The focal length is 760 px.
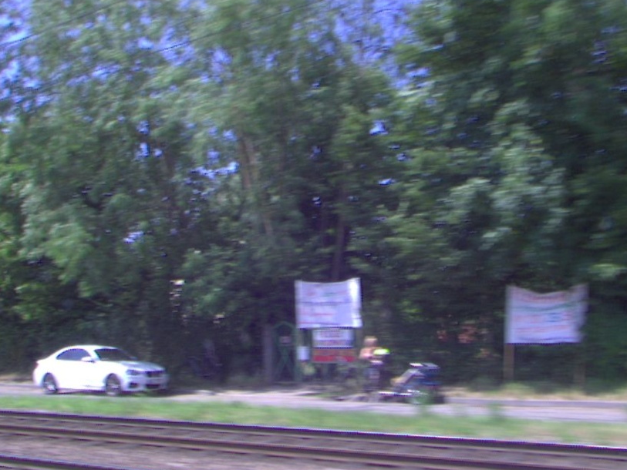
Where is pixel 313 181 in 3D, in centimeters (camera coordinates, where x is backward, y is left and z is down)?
(-2627, -2, -172)

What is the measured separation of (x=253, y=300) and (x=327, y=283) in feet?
19.4

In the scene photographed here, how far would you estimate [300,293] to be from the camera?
22.5m

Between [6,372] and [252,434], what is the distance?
21308 millimetres

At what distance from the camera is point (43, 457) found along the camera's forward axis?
9594 millimetres

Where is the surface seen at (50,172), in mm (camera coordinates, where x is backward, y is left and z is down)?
(-23064, 7819, -1744)

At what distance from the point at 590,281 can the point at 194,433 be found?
34.4 ft

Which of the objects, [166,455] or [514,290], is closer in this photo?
[166,455]

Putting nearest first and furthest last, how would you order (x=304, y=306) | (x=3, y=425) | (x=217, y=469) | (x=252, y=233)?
(x=217, y=469) < (x=3, y=425) < (x=304, y=306) < (x=252, y=233)

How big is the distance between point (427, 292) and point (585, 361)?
4.19 m

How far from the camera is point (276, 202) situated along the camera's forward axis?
24.4m

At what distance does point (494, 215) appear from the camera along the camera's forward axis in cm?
1744

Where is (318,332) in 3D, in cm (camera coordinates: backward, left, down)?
(-2217, -18, 277)

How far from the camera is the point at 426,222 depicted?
21.4 m

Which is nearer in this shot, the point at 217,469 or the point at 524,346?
the point at 217,469

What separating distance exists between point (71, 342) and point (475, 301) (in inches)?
606

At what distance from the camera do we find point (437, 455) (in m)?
9.30

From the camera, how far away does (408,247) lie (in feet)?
60.2

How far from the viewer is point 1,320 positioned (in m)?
29.8

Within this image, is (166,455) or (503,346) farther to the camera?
(503,346)

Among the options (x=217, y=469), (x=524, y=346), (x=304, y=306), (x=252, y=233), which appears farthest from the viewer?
(x=252, y=233)

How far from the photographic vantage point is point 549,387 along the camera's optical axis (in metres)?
17.8

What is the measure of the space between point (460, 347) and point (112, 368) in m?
9.66
